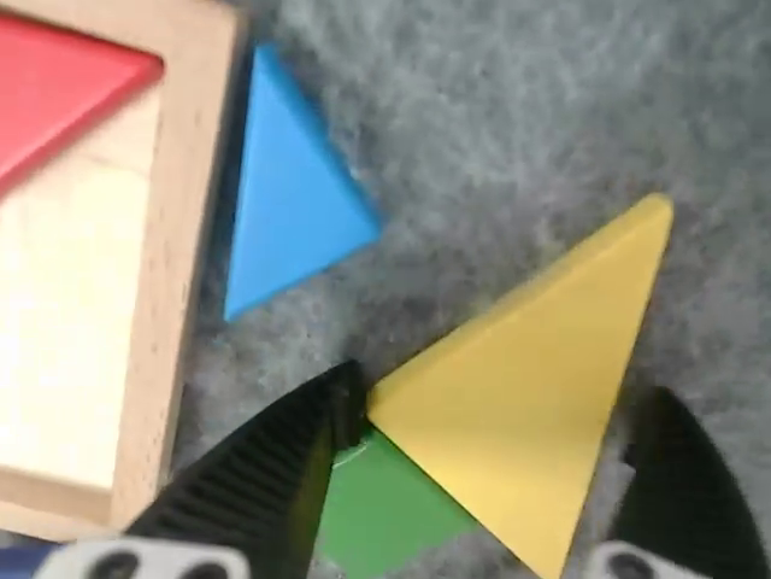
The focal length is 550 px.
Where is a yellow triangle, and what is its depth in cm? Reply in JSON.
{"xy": [530, 386], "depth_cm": 10.7}
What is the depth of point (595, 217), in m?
0.10
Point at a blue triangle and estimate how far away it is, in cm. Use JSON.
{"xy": [283, 199], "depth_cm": 8.9}
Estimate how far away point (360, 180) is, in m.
0.10
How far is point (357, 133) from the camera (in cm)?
9.4
